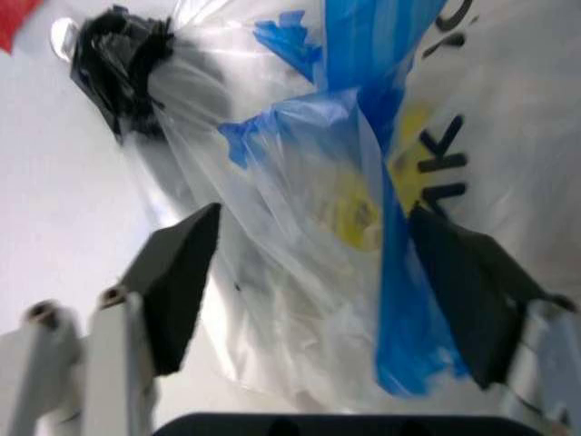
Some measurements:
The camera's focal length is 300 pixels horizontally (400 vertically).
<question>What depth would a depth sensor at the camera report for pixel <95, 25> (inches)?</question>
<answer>Roughly 8.8 in</answer>
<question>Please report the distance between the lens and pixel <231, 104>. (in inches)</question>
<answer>Roughly 9.6 in</answer>
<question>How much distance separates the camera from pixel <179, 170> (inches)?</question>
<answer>Roughly 9.2 in</answer>
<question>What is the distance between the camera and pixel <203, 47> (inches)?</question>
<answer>Roughly 9.7 in</answer>
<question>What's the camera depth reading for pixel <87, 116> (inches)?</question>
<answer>Roughly 9.8 in</answer>
